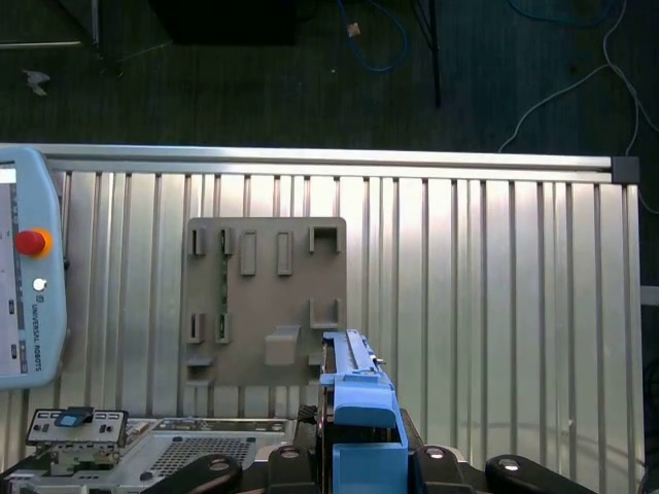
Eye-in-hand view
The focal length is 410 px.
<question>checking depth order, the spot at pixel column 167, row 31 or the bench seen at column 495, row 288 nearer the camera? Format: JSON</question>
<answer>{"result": "bench seen at column 495, row 288"}</answer>
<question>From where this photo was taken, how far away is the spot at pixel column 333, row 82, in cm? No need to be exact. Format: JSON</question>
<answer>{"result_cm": 138}</answer>
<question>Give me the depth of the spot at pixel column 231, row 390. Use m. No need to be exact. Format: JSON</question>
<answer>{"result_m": 0.52}</answer>
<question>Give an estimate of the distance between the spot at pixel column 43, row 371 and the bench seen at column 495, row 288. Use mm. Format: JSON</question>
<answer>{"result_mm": 576}</answer>
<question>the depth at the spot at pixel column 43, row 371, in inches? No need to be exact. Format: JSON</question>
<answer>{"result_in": 19}</answer>
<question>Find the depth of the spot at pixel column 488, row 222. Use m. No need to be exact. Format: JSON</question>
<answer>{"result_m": 0.55}</answer>
